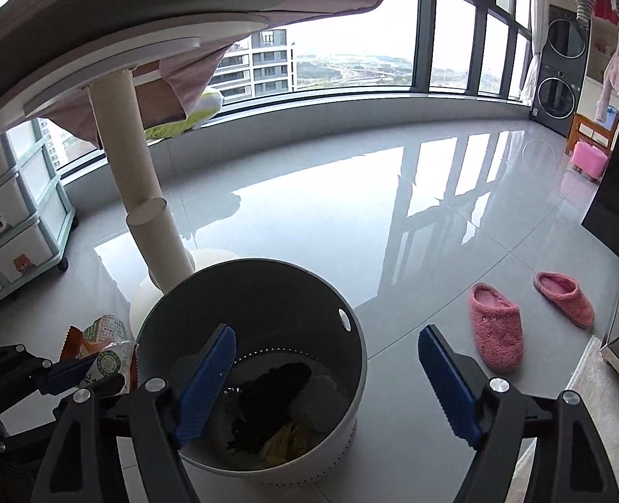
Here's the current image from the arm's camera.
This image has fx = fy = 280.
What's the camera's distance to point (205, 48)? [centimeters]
49.5 centimeters
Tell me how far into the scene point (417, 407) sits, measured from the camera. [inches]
16.6 inches
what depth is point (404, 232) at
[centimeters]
78.6 centimeters
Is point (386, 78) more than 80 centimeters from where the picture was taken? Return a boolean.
true
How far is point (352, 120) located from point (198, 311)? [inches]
55.7 inches
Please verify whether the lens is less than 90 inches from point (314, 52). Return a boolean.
true
